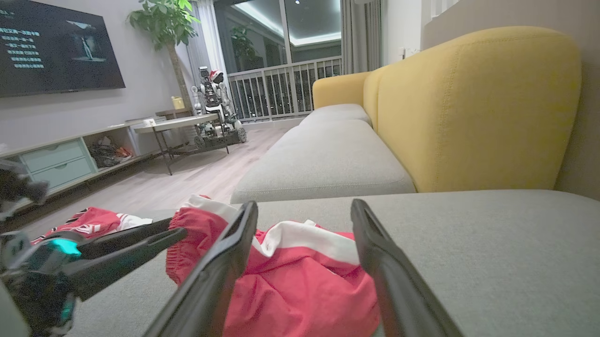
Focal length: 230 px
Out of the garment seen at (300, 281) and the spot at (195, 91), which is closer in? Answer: the garment seen at (300, 281)
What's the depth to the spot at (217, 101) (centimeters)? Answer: roughly 296.4 centimeters
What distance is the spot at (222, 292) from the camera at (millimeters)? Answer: roughly 71 millimeters
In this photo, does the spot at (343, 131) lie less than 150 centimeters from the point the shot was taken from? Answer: yes
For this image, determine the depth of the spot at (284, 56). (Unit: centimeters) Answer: roughly 388.7 centimeters
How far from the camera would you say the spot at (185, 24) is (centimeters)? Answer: roughly 299.2 centimeters
